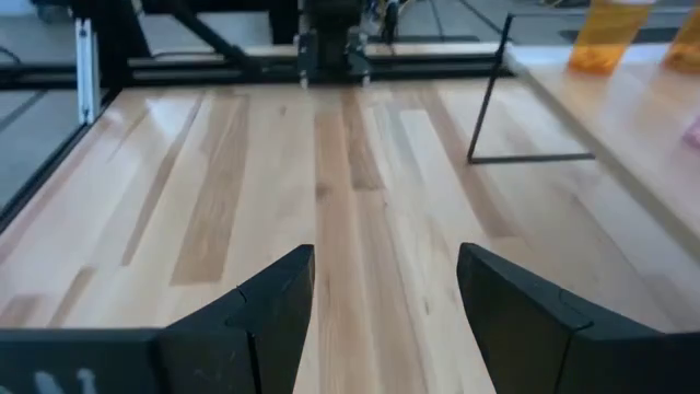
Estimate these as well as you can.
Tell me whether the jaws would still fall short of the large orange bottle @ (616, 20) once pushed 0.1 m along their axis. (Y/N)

Y

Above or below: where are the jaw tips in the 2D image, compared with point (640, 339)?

above

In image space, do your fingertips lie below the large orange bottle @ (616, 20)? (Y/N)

Y

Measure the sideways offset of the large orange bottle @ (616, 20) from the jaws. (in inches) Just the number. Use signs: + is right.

+7.9

